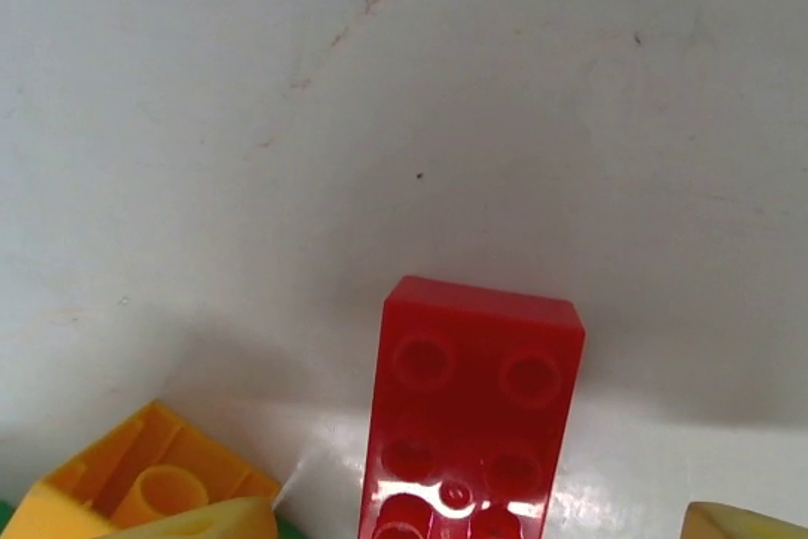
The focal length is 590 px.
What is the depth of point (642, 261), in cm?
10.5
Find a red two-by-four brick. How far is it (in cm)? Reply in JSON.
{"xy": [467, 462], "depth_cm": 9.6}
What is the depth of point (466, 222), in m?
0.10
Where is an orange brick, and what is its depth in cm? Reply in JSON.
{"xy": [140, 484], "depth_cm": 9.7}
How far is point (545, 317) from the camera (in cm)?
9.3
